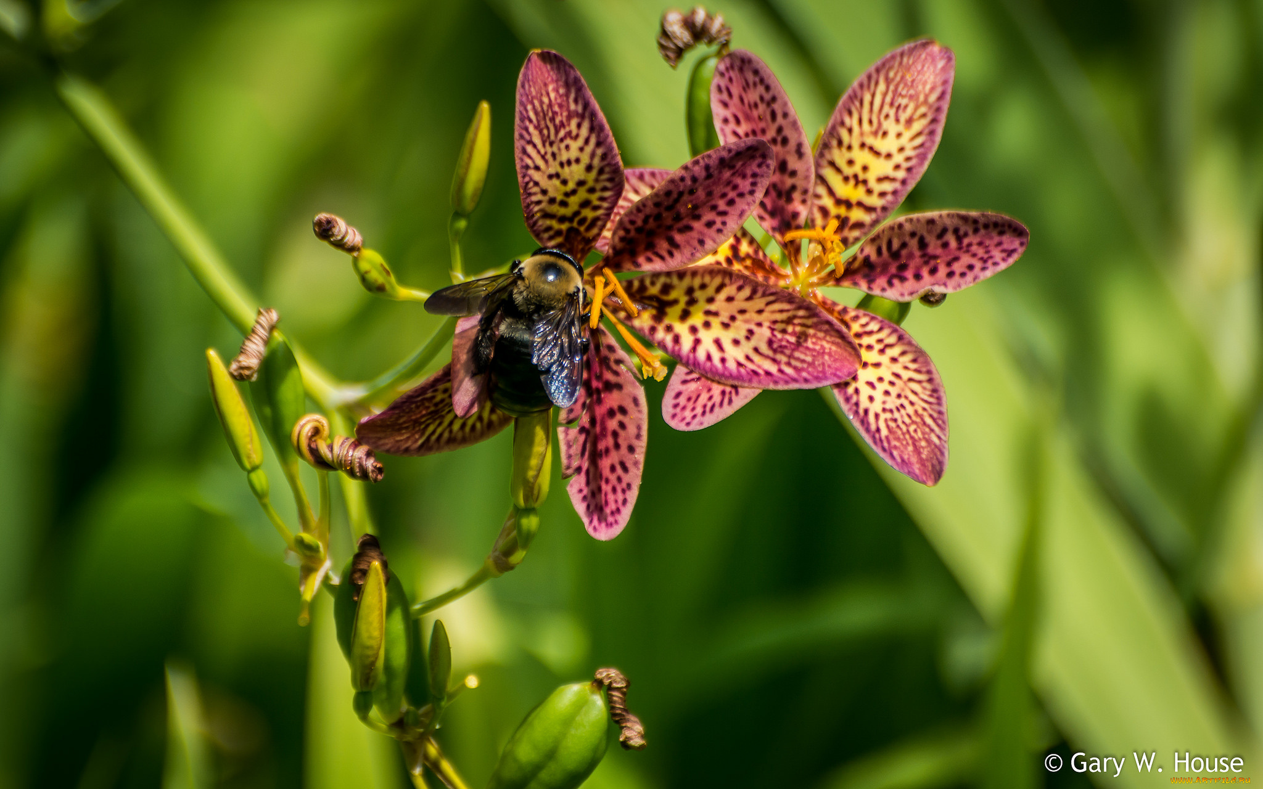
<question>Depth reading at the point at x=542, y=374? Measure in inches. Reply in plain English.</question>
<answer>The depth is 5.9 in.</answer>
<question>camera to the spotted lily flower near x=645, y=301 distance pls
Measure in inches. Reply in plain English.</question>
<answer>Depth: 6.4 in.</answer>
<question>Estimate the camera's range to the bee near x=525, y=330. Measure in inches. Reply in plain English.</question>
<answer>Estimated at 6.0 in.</answer>
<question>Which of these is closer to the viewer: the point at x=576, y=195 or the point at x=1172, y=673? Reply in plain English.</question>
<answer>That's the point at x=576, y=195.</answer>
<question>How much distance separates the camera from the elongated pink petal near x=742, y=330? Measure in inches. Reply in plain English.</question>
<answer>6.1 in or so.</answer>
